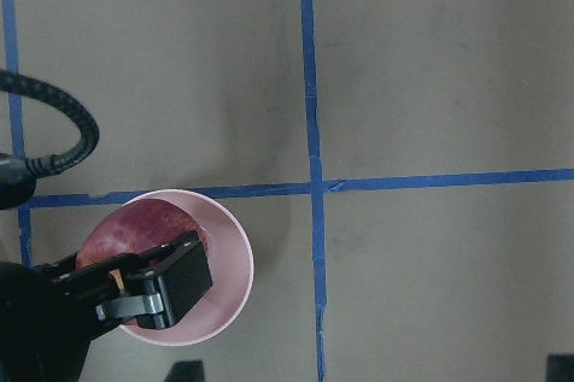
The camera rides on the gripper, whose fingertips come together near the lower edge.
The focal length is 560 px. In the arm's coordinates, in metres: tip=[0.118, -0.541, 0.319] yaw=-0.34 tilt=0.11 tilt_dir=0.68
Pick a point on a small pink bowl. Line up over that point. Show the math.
Small pink bowl: pixel (229, 254)
Spot straight below the gripper: (326, 233)
Gap right in the image: about -0.080 m
Gap up in the image: about -0.013 m
Image right, in the arm's axes = (cos(yaw), sin(yaw)) = (cos(-0.34), sin(-0.34)) = (0.943, -0.333)
Image up, in the arm's axes = (-sin(yaw), cos(yaw)) = (0.333, 0.943)
Move = gap right * image right + gap up * image up = -0.080 * (0.943, -0.333) + (-0.013) * (0.333, 0.943) = (-0.080, 0.014) m
Goal = tip + move = (0.118, -0.541) + (-0.080, 0.014) = (0.038, -0.527) m
Length of the move = sqrt((-0.080)^2 + 0.014^2) = 0.081 m
Lined up already (within 0.02 m)? 0.081 >= 0.02, so no
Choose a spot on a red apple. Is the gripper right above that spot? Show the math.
Red apple: pixel (144, 224)
Spot straight below the gripper: (326, 233)
Gap right in the image: about -0.122 m
Gap up in the image: about 0.022 m
Image right, in the arm's axes = (cos(yaw), sin(yaw)) = (cos(-0.34), sin(-0.34)) = (0.943, -0.333)
Image up, in the arm's axes = (-sin(yaw), cos(yaw)) = (0.333, 0.943)
Move = gap right * image right + gap up * image up = -0.122 * (0.943, -0.333) + 0.022 * (0.333, 0.943) = (-0.108, 0.061) m
Goal = tip + move = (0.118, -0.541) + (-0.108, 0.061) = (0.010, -0.480) m
Length of the move = sqrt((-0.108)^2 + 0.061^2) = 0.124 m
Lined up (within 0.02 m)? 0.124 >= 0.02, so no
